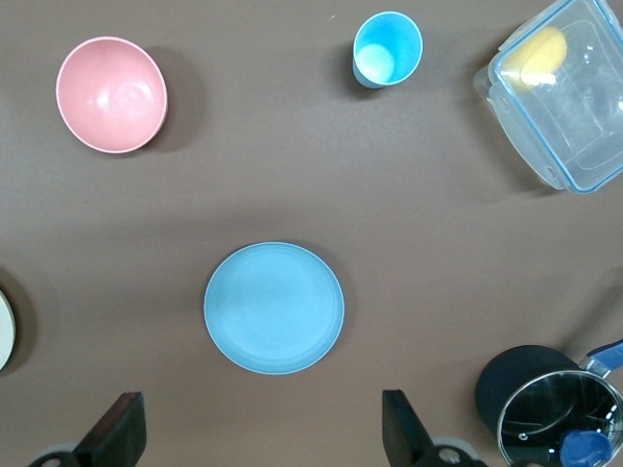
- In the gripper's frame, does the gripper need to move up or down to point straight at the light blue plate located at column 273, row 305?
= down
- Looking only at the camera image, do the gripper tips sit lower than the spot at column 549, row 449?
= no
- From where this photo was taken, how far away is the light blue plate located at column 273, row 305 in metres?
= 0.592
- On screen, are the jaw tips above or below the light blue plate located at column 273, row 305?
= below
